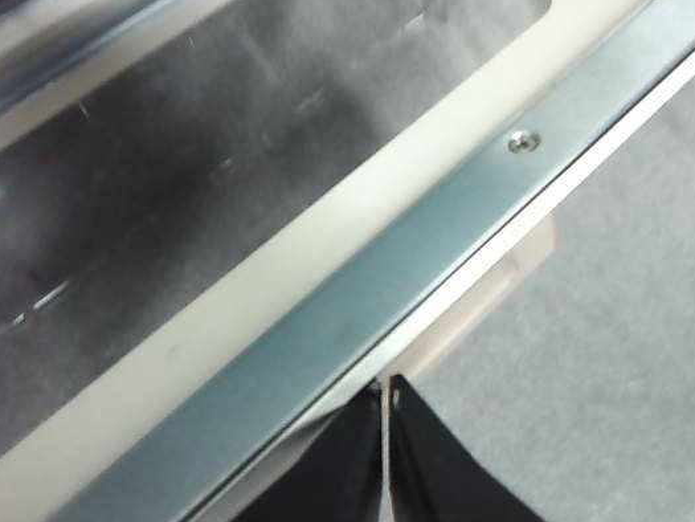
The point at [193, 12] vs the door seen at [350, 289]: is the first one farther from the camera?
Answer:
yes
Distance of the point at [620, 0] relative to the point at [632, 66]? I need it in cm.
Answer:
The estimated distance from the point at [620, 0] to the point at [632, 66] is 3.0 cm.
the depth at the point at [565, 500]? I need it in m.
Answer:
The distance from the camera to the point at [565, 500] is 0.259 m.
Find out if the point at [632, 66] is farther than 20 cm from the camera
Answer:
no
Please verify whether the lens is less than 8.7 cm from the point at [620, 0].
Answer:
no
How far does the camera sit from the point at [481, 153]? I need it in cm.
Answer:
The distance from the camera to the point at [481, 153] is 12.7 cm.
